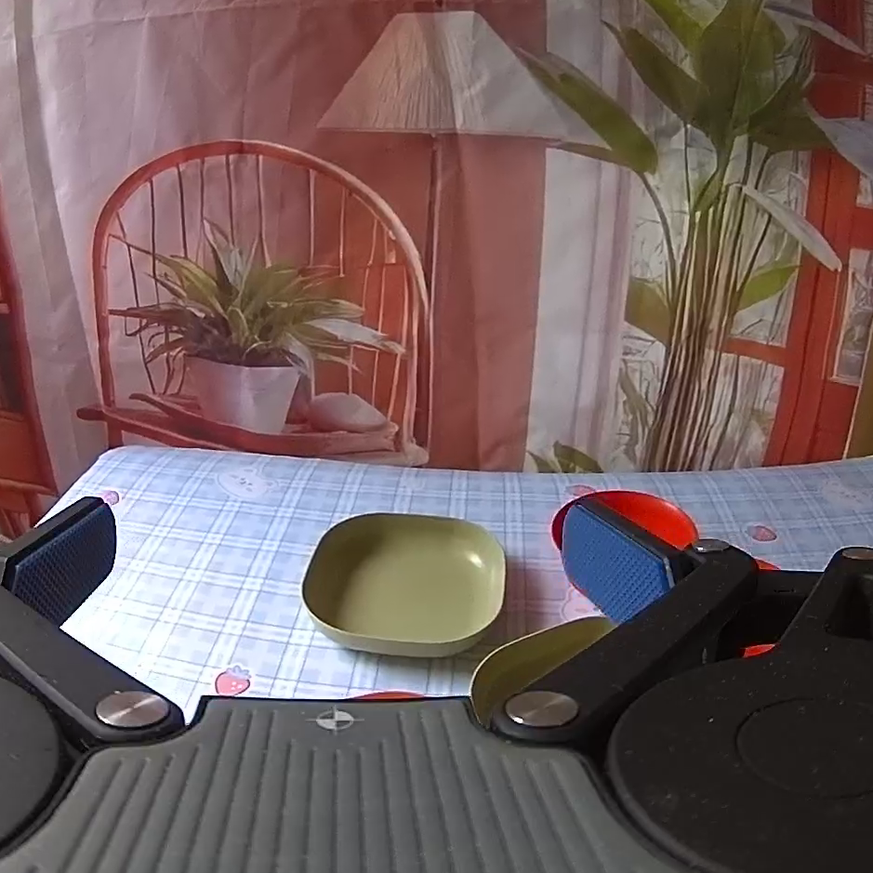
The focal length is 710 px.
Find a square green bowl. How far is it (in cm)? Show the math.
Location: (406, 584)
Opposite edges: (303, 577), (505, 593)
Span in pixels = sqrt((505 - 303)^2 + (593 - 577)^2) = 203 px
Real span: about 14.4 cm
Depth = focal length * real span / span in pixels = 710 * 14.4 / 203 = 50.4 cm
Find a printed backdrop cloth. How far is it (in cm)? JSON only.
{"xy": [350, 85], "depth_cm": 63.5}
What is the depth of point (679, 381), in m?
0.666
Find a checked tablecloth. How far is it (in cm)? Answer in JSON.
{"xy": [239, 531], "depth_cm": 58.2}
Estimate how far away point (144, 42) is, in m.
0.664
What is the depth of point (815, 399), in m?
0.616
